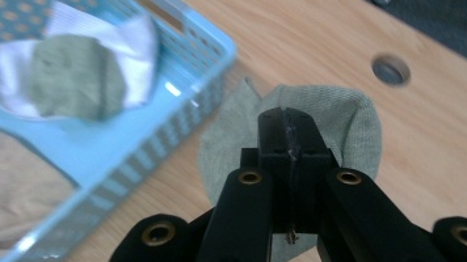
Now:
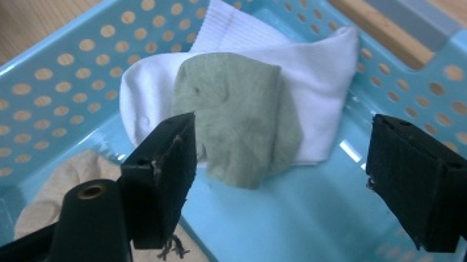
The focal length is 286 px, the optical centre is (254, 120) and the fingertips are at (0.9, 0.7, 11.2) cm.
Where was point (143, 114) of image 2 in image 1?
[3, 83]
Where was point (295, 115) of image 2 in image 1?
[121, 74]
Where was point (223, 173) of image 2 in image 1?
[67, 110]
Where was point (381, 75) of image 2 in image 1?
[173, 43]
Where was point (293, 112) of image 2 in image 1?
[118, 71]
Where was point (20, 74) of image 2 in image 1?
out of view
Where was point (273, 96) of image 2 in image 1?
[96, 58]
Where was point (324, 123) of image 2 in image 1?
[141, 77]
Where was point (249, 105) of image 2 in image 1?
[81, 65]
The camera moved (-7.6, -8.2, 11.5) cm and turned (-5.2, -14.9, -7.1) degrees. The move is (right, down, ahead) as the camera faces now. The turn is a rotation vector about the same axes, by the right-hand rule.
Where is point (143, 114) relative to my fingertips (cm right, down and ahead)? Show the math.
Match in image 1: (3, 83)
Lens distortion: small
With the camera's turn undone = (3, 83) rotated by (5.2, 14.9, 7.1) degrees = (116, 42)
Shift in y = 42 - 114 = -72 px
Pixels from centre = 42 - 120 = -78 px
Depth = (focal length * move down - pixels from centre * move ahead) / shift = (286 * (-8.2) - (-78) * 11.5) / (-72) = (-2345.2 - (-897)) / (-72) = -1448.2 / (-72) = 20.1 cm
Right of the camera = (x - centre x) * depth / focal length = (143 - 254) * 20.1 / 286 = -7.8 cm
Down from the camera = (y - centre y) * depth / focal length = (114 - 120) * 20.1 / 286 = -0.4 cm
From the fingertips = (right, down, depth) - fingertips = (-7.8, -0.4, 20.1) - (0.9, 0.7, 11.2) = (-8.7, -1.1, 8.9) cm
Between the fingers? no
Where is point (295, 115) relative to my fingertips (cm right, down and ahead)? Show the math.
Match in image 1: (121, 74)
Lens distortion: small
With the camera's turn undone = (121, 74) rotated by (5.2, 14.9, 7.1) degrees = (209, 41)
Shift in x = 209 - 295 = -86 px
Pixels from centre = 209 - 254 = -45 px
Depth = (focal length * move right - pixels from centre * move ahead) / shift = (286 * (-7.6) - (-45) * 11.5) / (-86) = (-2173.6 - (-517.5)) / (-86) = -1656.1 / (-86) = 19.3 cm
Right of the camera = (x - centre x) * depth / focal length = (295 - 254) * 19.3 / 286 = 2.8 cm
Down from the camera = (y - centre y) * depth / focal length = (115 - 120) * 19.3 / 286 = -0.3 cm
From the fingertips = (right, down, depth) - fingertips = (2.8, -0.3, 19.3) - (0.9, 0.7, 11.2) = (1.9, -1.0, 8.1) cm
Between the fingers? no
